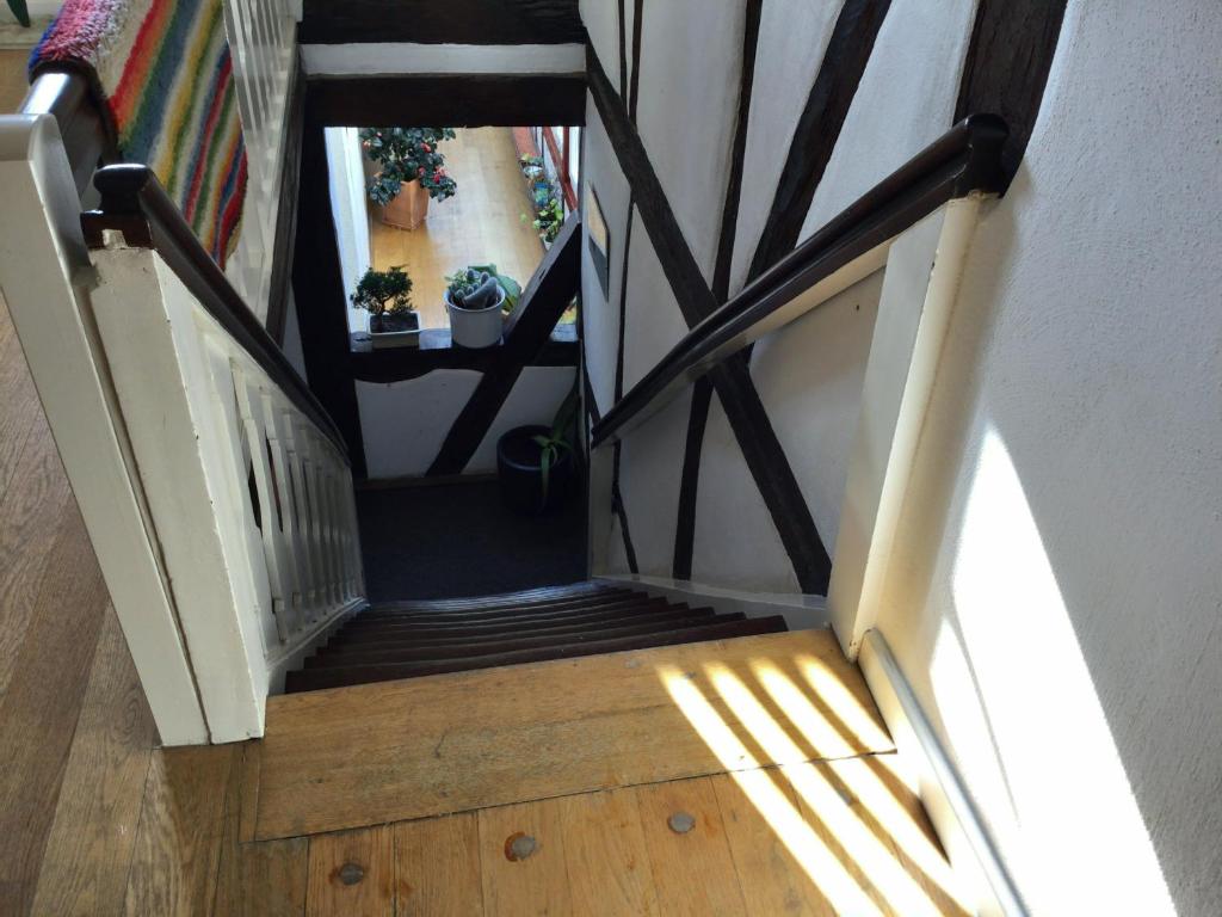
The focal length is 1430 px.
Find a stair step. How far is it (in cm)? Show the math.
Location: (523, 656)
Edges: (285, 684), (783, 622)
Size in the image = √((783 - 285)² + (684 - 622)²) = 502 px
Physical size ≈ 78.6 cm
Depth = focal length · physical size / size in the image = 1430 · 78.6 / 502 = 223.9 cm
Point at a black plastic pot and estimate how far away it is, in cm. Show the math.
Location: (530, 472)
Edges: (508, 430), (551, 510)
Size in the image = √((551 - 508)² + (510 - 430)²) = 91 px
Physical size ≈ 30.6 cm
Depth = focal length · physical size / size in the image = 1430 · 30.6 / 91 = 480.9 cm
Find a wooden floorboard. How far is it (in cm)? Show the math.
Location: (549, 728)
Edges: (260, 777), (866, 690)
Size in the image = √((866 - 260)² + (777 - 690)²) = 612 px
Physical size ≈ 84.6 cm
Depth = focal length · physical size / size in the image = 1430 · 84.6 / 612 = 197.7 cm
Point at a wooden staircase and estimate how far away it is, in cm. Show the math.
Location: (508, 634)
Edges: (289, 675), (783, 620)
Size in the image = √((783 - 289)² + (675 - 620)²) = 497 px
Physical size ≈ 95.3 cm
Depth = focal length · physical size / size in the image = 1430 · 95.3 / 497 = 274.2 cm
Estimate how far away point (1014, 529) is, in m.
1.65
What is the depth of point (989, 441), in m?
1.69
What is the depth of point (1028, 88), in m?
1.61
